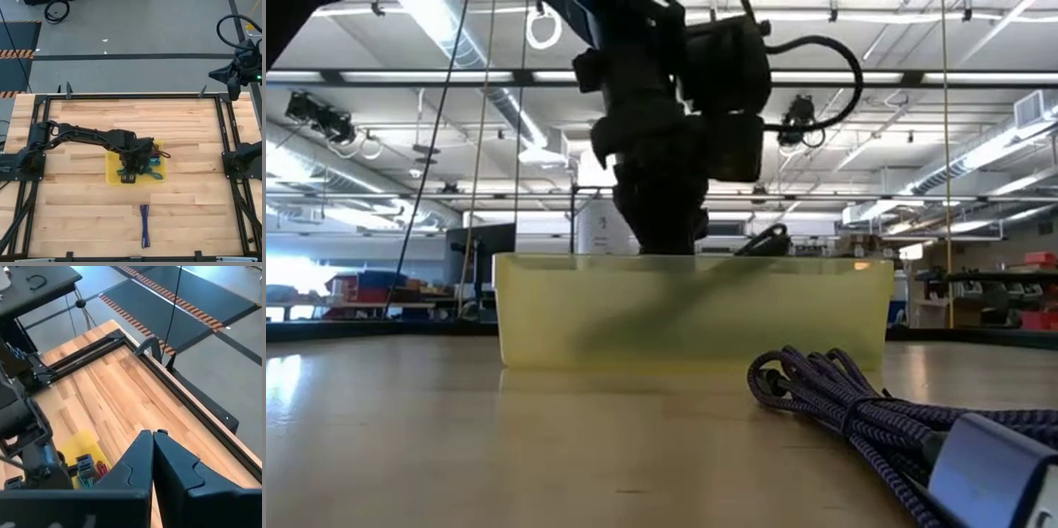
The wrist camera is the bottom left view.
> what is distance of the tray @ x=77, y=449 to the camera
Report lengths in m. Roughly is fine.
0.7 meters
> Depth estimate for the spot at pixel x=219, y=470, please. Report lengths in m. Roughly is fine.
0.6 meters
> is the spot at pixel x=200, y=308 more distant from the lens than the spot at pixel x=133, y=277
No
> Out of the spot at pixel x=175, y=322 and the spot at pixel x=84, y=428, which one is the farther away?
The spot at pixel x=175, y=322
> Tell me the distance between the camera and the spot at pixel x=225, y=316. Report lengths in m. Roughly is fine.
2.3 meters
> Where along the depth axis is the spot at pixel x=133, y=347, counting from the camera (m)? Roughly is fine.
0.9 meters
